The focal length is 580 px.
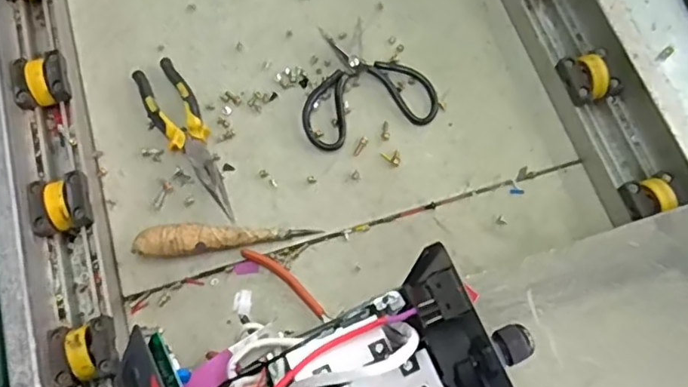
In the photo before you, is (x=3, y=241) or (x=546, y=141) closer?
(x=3, y=241)

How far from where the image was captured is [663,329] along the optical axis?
0.50m

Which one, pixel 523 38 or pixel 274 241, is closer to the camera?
pixel 274 241

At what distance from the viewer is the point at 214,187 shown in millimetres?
597

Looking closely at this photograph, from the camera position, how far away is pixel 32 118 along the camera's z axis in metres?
0.60

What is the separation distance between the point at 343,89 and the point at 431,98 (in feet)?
0.32

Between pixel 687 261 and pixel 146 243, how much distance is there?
0.50 meters

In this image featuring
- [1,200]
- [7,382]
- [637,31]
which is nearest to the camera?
[7,382]

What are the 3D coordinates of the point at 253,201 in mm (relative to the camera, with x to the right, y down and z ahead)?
(-95, 8, 608)

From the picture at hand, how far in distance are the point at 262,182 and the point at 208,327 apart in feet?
0.52

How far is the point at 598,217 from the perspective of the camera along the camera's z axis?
0.60 m

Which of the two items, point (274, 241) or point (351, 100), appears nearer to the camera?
point (274, 241)

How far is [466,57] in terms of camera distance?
26.61 inches

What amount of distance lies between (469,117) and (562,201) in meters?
0.14

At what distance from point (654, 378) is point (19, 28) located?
2.365ft

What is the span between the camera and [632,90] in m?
0.60

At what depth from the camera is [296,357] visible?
1.174 feet

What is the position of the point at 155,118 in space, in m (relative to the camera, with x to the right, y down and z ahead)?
(-0.207, -0.082, 0.633)

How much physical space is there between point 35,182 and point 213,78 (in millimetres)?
214

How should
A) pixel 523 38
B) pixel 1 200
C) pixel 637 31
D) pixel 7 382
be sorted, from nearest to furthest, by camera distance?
1. pixel 7 382
2. pixel 1 200
3. pixel 637 31
4. pixel 523 38

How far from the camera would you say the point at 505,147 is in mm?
632

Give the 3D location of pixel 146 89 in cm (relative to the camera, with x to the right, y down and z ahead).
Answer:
(-21.9, -11.6, 64.2)

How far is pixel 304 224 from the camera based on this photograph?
601 millimetres
